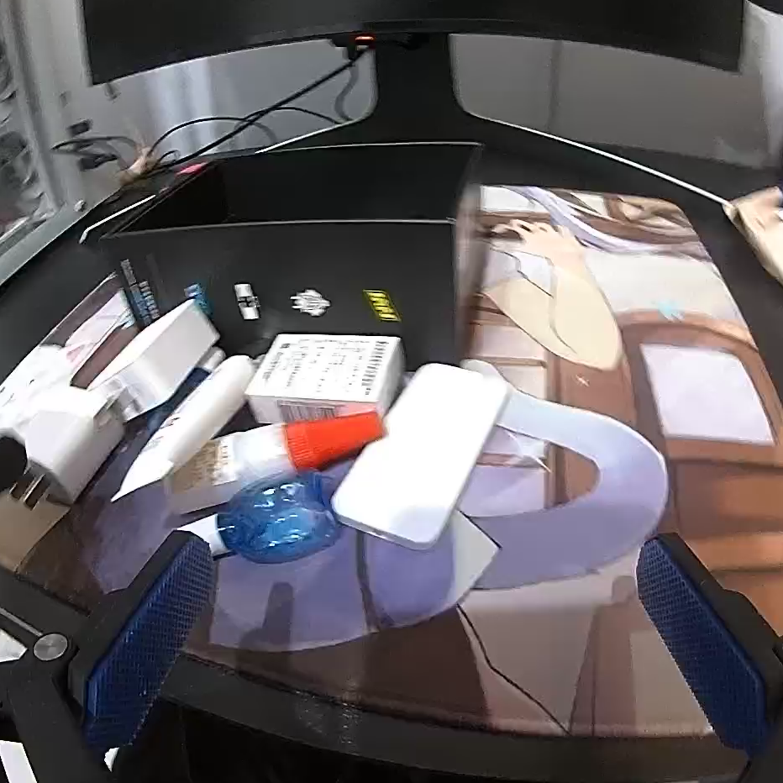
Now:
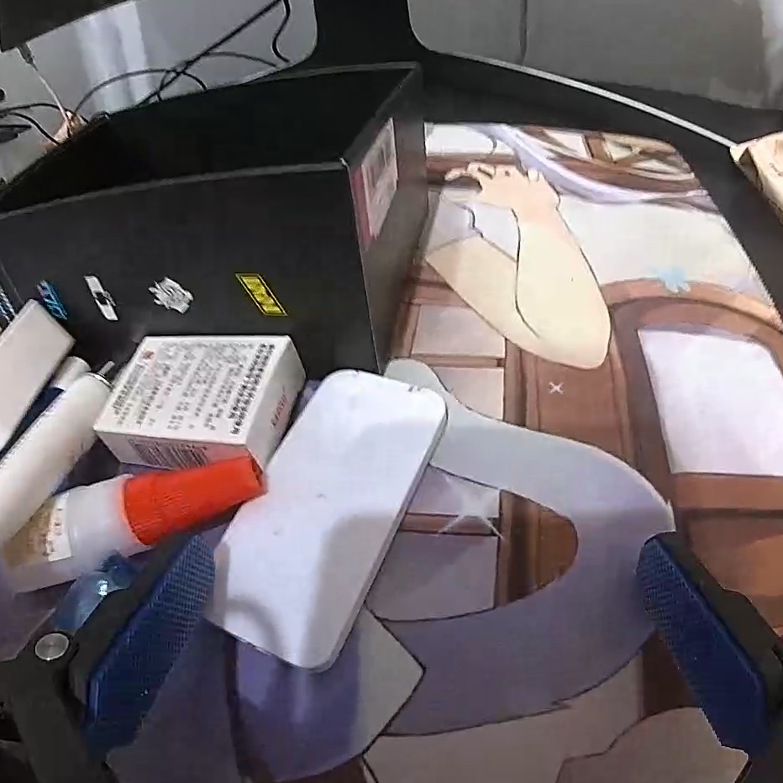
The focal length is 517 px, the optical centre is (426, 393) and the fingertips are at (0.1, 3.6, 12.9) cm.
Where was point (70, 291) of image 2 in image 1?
[215, 295]
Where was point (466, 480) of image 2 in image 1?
[522, 434]
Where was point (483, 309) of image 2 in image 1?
[528, 328]
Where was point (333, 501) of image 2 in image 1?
[433, 443]
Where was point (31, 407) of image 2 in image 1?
[187, 377]
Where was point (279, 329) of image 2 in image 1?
[390, 332]
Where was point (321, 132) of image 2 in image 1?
[420, 192]
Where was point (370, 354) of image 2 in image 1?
[453, 353]
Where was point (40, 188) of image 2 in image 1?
[173, 213]
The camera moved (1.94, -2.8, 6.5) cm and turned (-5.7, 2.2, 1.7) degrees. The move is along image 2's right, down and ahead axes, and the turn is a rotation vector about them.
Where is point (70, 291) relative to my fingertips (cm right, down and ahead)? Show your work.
Same point in image 1: (215, 295)
Lens distortion: too large to triangulate
Depth by eye: about 15.2 cm
Right of the camera: about -12.9 cm
Down from the camera: about -3.7 cm
Offset = (right, down, depth) - fingertips = (-12.9, -3.7, 15.2) - (0.1, 3.6, 12.9) = (-13.0, -7.3, 2.3) cm
Would the fingertips close on that exact spot? no
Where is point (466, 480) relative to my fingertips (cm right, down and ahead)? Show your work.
Same point in image 1: (522, 434)
Lens distortion: small
Without the rotation = (522, 434) rotated by (5.7, -2.2, -1.7) degrees = (502, 380)
Shift in y = 380 - 480 = -100 px
Pixels from centre = 380 - 393 = -13 px
Depth = (focal length * move down - pixels from centre * move ahead) / shift = (517 * (-2.8) - (-13) * 6.5) / (-100) = (-1447.6 - (-84.5)) / (-100) = -1363.1 / (-100) = 13.6 cm
Right of the camera = (x - centre x) * depth / focal length = (466 - 426) * 13.6 / 517 = 1.1 cm
Down from the camera = (y - centre y) * depth / focal length = (480 - 393) * 13.6 / 517 = 2.3 cm
Offset = (right, down, depth) - fingertips = (1.1, 2.3, 13.6) - (0.1, 3.6, 12.9) = (1.0, -1.3, 0.7) cm
Would the fingertips close on that exact spot? maybe
